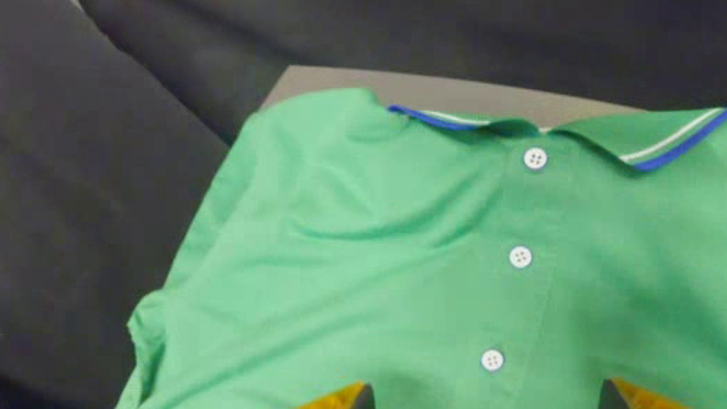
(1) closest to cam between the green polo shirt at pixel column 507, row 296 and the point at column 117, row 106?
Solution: Should be the green polo shirt at pixel column 507, row 296.
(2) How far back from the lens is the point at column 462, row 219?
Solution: The camera is 193mm from the point at column 462, row 219.
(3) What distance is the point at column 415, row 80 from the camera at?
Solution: It's roughly 273mm from the lens.
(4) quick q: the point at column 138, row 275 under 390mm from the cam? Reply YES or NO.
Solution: NO
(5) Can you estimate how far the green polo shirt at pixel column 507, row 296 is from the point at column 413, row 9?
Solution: My estimate is 534mm.
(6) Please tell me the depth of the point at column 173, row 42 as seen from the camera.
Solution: Roughly 744mm.
